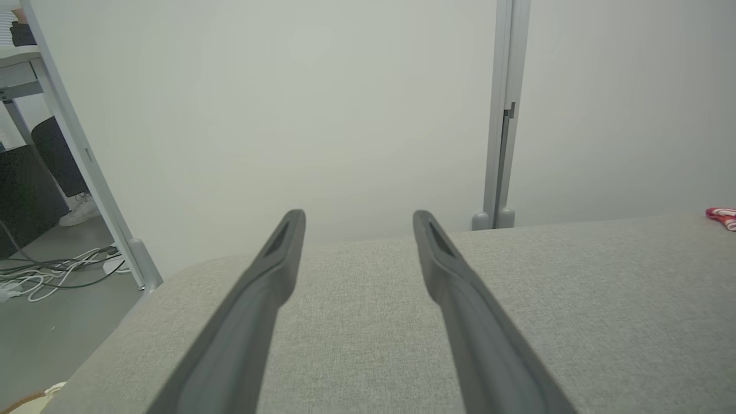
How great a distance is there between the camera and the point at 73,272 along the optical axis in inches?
42.18

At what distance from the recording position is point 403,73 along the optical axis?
57.8cm

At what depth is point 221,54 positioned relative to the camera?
22.50 inches

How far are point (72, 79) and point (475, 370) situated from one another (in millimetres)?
930

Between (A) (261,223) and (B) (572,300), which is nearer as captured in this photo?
(B) (572,300)

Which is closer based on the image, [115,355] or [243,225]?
[115,355]

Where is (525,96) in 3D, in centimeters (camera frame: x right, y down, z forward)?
(33.8, -21.8, 59.9)

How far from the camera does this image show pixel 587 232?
388 mm

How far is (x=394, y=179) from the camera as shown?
67.3cm

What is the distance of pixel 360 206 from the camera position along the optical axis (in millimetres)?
704

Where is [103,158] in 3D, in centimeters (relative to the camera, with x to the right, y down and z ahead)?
(-66.6, -9.7, 67.5)

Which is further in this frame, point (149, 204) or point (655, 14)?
point (149, 204)

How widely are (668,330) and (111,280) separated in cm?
144.1

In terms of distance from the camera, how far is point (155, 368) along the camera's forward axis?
0.865 feet

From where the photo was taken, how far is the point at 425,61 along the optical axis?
0.57 metres

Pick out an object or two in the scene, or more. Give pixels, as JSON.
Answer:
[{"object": "garment", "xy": [722, 217]}]

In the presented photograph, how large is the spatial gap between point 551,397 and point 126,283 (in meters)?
1.32

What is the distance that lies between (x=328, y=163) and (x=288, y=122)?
0.12 m
